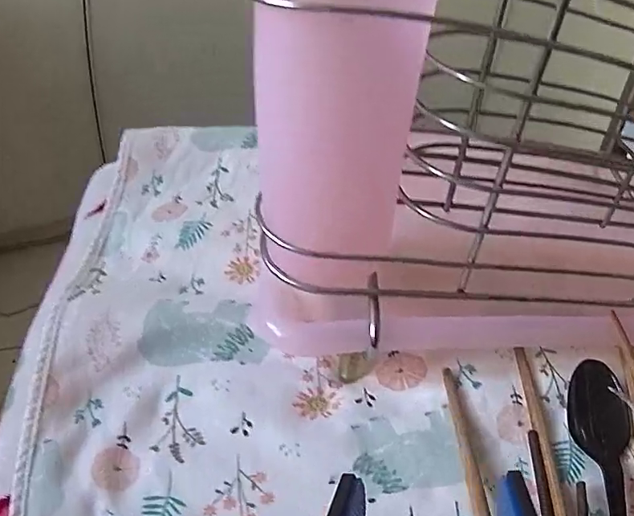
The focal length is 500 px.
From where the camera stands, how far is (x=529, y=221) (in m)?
0.25

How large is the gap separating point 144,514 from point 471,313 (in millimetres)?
163

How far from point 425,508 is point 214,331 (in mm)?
129

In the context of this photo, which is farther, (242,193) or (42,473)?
(242,193)

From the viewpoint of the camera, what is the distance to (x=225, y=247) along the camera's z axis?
0.938 ft

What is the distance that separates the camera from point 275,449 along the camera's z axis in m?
0.19

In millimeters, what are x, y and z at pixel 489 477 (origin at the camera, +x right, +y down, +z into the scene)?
(70, 91, 183)

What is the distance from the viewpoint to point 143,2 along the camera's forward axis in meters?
0.79

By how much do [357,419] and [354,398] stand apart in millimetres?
12

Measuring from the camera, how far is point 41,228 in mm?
1061

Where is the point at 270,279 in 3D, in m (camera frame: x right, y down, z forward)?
(-0.021, 0.009, 0.223)

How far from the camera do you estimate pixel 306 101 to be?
0.15m

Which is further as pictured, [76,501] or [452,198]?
[452,198]

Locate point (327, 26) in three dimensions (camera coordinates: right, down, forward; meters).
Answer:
(-0.001, -0.067, 0.133)

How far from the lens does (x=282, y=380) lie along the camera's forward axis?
224 mm

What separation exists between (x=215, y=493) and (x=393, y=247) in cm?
12.6

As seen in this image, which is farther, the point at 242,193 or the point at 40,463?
the point at 242,193

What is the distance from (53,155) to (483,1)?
91.0cm

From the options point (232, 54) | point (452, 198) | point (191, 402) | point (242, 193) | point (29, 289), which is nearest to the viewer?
point (191, 402)

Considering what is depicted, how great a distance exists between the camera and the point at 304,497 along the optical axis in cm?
17.8

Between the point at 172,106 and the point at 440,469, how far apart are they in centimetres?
91.6

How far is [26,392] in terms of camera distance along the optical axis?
8.02 inches

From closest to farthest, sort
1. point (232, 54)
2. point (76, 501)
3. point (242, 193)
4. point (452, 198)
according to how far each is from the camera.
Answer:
point (76, 501), point (452, 198), point (242, 193), point (232, 54)
